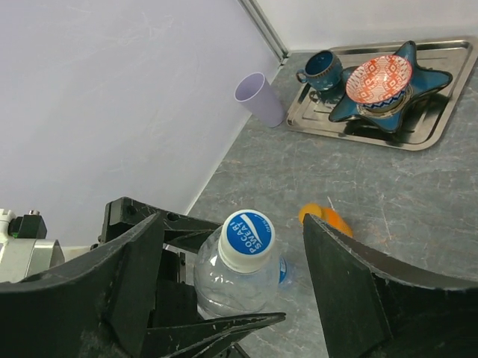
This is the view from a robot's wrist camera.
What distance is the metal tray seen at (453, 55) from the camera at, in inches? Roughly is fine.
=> 22 inches.
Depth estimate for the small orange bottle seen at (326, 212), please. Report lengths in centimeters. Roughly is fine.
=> Somewhere near 46 centimeters.
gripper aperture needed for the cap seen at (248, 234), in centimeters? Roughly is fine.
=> It's about 3 centimeters across.
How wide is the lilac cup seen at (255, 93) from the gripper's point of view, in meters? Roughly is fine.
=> 0.07 meters wide.
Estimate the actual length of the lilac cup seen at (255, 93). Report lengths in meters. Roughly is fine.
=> Approximately 0.14 meters.
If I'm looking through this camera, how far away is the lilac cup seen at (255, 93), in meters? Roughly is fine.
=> Maybe 0.73 meters.
